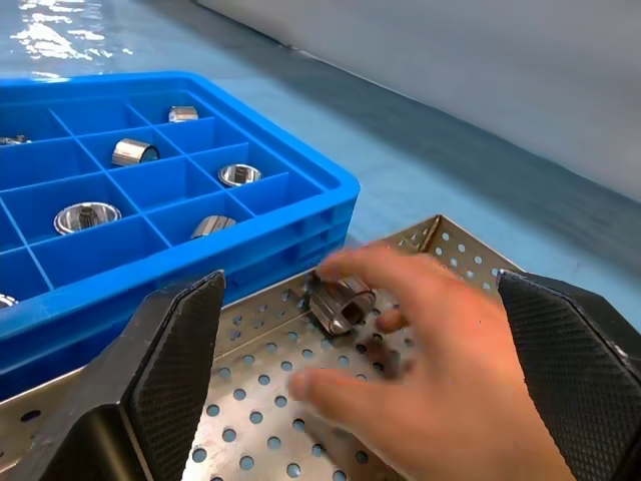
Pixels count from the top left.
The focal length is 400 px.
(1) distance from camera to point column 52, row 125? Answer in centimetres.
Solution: 28.9 centimetres.
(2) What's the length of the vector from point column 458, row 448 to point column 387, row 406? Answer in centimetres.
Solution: Roughly 2.7 centimetres in a straight line.
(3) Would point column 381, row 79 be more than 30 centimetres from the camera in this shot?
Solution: Yes.
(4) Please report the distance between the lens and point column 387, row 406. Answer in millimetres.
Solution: 145 millimetres or so.
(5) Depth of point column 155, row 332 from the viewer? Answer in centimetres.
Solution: The depth is 6.6 centimetres.
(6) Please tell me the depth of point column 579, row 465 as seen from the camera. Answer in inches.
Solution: The depth is 2.7 inches.
